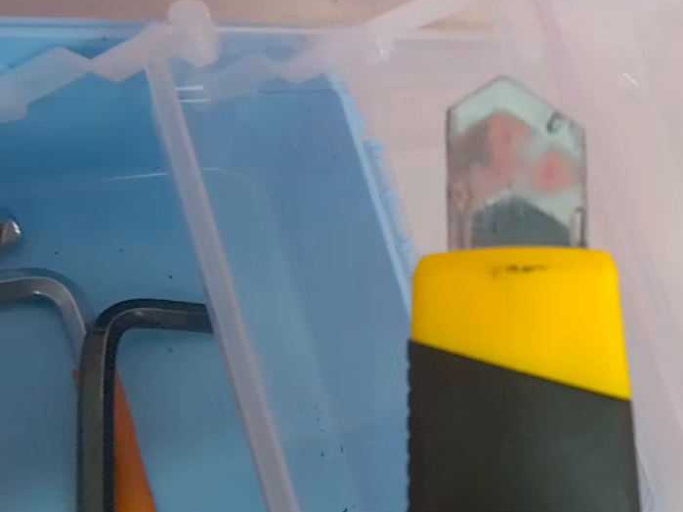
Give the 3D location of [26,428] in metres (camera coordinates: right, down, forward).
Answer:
(-0.086, 0.048, 0.215)

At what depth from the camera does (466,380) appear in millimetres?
85

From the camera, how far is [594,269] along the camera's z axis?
8.4cm

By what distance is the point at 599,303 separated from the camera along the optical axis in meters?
0.082

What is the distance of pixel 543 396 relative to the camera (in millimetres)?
81

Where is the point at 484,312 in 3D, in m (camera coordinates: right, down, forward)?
(0.019, 0.007, 0.085)

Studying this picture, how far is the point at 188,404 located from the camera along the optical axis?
0.231 metres

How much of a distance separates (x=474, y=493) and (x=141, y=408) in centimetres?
16.5

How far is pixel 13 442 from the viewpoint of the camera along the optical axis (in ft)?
0.698

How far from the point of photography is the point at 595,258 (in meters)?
0.084

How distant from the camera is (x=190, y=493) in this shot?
22.2 cm

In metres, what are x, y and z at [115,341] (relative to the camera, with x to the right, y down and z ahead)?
(-0.063, 0.025, 0.216)

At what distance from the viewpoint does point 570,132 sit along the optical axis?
0.292 ft
